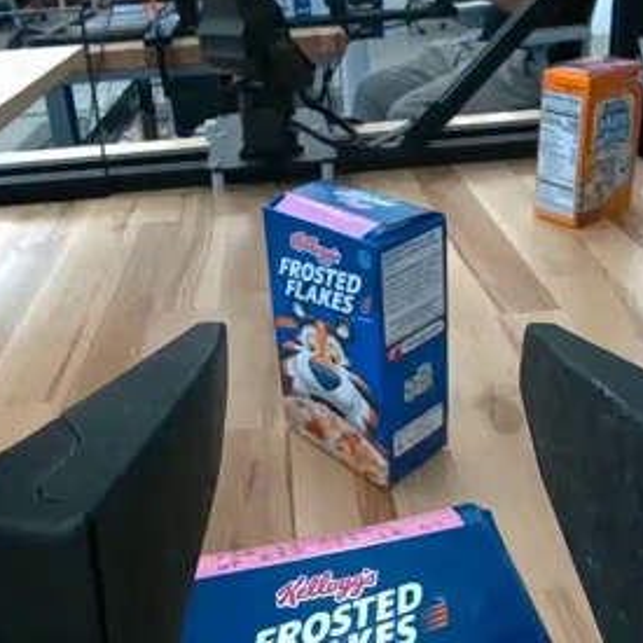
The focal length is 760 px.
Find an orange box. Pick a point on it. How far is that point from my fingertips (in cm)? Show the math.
Where the fingertips would meet: at (386, 361), depth ≈ 11.0 cm
Orange box: at (595, 85), depth ≈ 55.3 cm
Forward = object depth − fingertip depth = 55.3 − 11.0 = 44.3 cm
Right of the fingertips ≈ 19.4 cm
Down from the fingertips ≈ -12.4 cm
Distance = √(forward² + right² + down²) = √(44.3² + 19.4² + (-12.4)²) = 49.9 cm
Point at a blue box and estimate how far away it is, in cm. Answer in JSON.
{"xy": [408, 581], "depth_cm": 13.7}
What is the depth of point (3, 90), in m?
0.510
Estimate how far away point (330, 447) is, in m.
0.362
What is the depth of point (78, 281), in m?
0.569
